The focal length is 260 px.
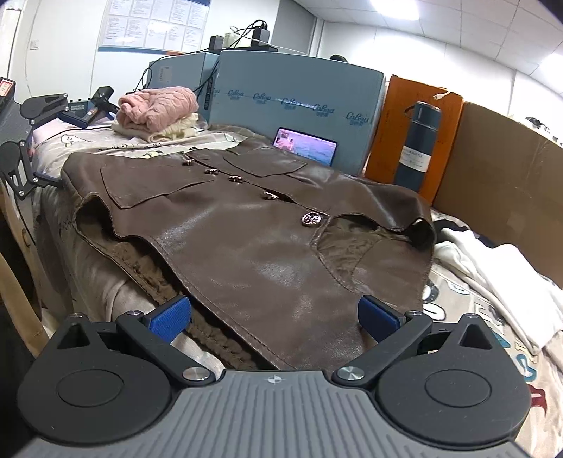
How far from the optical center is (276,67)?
23.20 inches

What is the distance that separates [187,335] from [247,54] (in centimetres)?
72.9

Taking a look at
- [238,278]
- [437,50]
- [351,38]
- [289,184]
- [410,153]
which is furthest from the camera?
[351,38]

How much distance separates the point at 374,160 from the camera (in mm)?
605

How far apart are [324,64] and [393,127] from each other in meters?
0.226

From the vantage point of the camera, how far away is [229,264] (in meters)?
0.186

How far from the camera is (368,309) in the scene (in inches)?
4.74

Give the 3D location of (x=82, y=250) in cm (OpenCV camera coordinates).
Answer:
(-16.5, 1.4, 18.5)

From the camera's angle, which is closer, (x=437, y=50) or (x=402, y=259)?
(x=402, y=259)

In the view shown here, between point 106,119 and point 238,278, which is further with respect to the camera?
point 106,119

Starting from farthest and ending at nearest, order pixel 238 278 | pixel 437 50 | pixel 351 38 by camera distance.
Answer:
pixel 351 38 > pixel 437 50 > pixel 238 278

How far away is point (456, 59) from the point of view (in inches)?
94.31

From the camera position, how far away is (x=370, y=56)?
3157 mm

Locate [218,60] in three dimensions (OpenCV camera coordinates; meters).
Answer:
(-0.177, -0.566, 0.712)

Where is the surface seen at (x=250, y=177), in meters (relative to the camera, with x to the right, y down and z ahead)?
(-0.033, -0.086, 0.389)

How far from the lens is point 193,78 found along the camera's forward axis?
73.9 centimetres

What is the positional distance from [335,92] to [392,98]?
139 millimetres

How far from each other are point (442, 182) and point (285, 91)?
1.461ft

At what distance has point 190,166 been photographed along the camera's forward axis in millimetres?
389

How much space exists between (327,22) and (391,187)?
182.36 inches

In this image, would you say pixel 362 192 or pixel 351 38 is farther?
pixel 351 38

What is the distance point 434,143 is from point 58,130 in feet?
3.150

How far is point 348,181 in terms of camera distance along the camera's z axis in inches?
16.92
